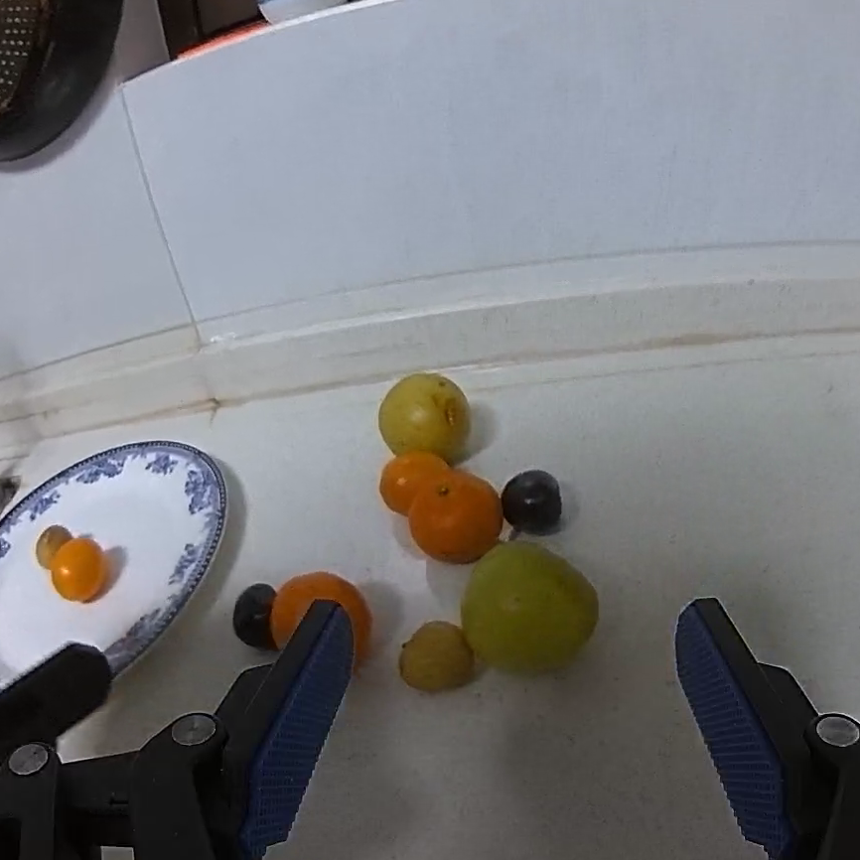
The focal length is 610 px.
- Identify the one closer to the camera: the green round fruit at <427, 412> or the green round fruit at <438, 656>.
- the green round fruit at <438, 656>
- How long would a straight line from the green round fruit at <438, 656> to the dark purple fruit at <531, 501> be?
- about 3.3 in
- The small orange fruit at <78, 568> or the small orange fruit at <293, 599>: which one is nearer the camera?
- the small orange fruit at <293, 599>
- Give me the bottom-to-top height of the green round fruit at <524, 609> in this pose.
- about 1.9 in
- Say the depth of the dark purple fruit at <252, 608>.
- about 9.1 in
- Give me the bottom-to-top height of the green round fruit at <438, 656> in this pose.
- about 0.9 in
